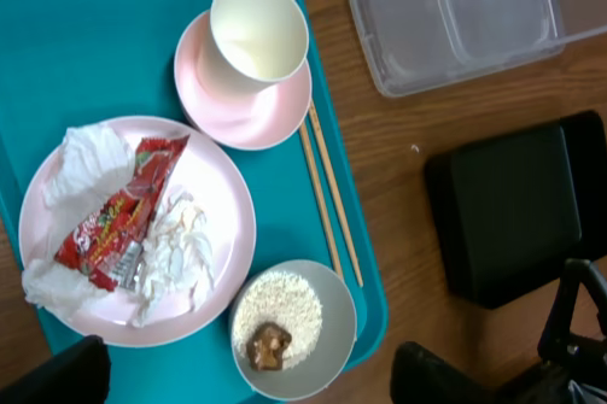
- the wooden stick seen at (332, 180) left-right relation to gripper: right
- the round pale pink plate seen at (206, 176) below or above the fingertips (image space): above
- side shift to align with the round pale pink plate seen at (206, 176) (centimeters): left by 3.9
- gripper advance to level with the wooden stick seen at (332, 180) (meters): 0.304
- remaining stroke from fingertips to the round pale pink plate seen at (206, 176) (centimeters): 25.5
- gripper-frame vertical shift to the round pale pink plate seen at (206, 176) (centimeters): down by 4.7
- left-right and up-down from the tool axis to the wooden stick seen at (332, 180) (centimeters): right by 8.2; down by 6.9
